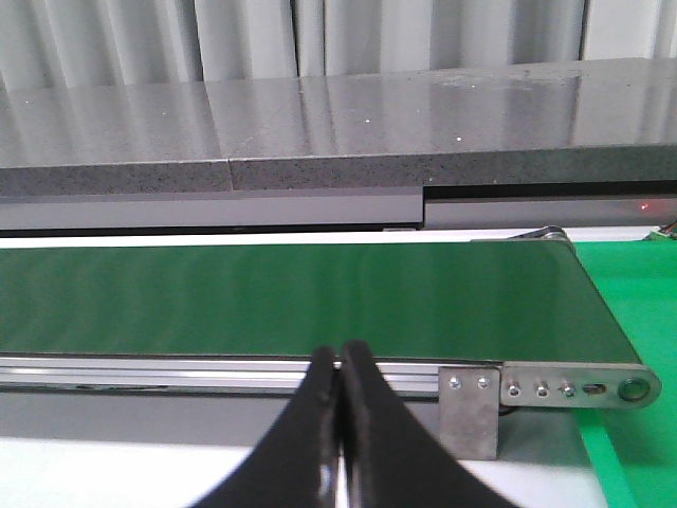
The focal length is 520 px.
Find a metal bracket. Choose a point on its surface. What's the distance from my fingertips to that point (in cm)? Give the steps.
Where the fingertips would meet: pixel (345, 383), depth ≈ 11.7 cm
Metal bracket: pixel (469, 388), depth ≈ 28.6 cm
Ahead = object depth − fingertip depth = 28.6 − 11.7 = 16.9 cm
Right of the fingertips ≈ 6.9 cm
Down from the fingertips ≈ 4.8 cm
Straight-line distance = √(ahead² + right² + down²) = √(16.9² + 6.9² + 4.8²) = 18.9 cm
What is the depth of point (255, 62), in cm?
114.8
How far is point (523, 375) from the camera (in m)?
0.28
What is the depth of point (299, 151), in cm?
59.7
